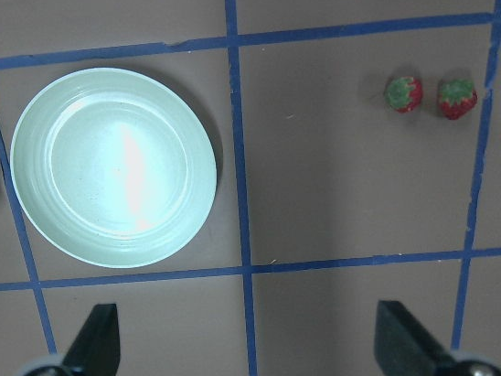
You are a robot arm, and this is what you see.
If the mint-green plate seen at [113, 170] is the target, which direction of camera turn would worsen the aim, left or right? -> Right.
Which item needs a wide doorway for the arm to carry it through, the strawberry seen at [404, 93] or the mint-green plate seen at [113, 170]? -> The mint-green plate.
